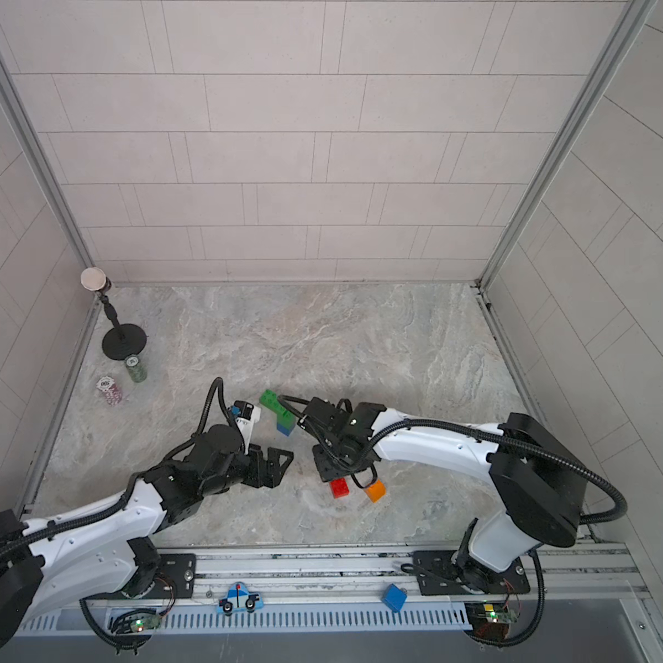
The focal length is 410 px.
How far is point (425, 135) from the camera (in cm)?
91.2
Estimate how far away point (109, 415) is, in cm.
93.8
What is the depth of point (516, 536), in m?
0.535
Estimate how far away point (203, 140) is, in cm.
92.0
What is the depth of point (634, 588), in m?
0.729
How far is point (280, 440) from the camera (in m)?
0.900
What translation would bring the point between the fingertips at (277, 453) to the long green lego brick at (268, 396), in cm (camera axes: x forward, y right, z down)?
6.6, -2.0, -10.0
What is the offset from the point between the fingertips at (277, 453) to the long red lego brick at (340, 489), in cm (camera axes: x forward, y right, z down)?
1.6, 12.6, 7.7
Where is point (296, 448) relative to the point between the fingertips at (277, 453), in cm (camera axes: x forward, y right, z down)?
9.1, 4.3, 2.0
